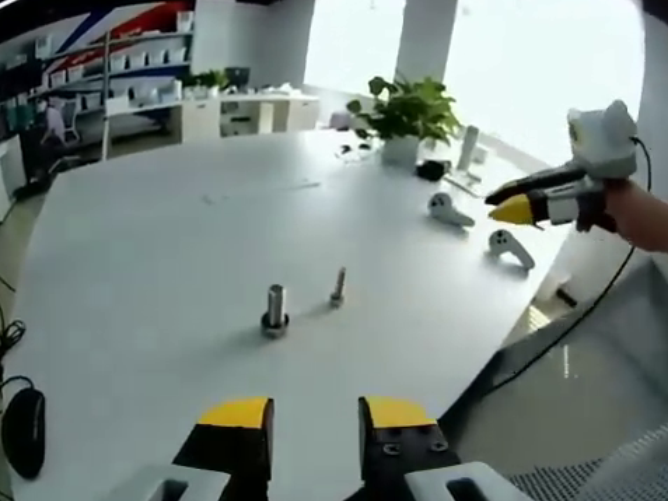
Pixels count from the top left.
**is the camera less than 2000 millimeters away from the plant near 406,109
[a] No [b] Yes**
b

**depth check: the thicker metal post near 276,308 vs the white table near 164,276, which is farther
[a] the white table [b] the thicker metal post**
a

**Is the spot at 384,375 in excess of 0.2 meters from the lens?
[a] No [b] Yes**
b

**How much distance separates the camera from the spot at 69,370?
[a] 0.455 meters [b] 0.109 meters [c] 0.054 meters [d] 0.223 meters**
d

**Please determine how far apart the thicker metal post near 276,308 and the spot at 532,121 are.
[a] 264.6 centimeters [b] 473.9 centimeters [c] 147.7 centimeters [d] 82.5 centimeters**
a

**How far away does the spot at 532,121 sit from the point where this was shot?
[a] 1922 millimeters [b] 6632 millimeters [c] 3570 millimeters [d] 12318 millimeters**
a

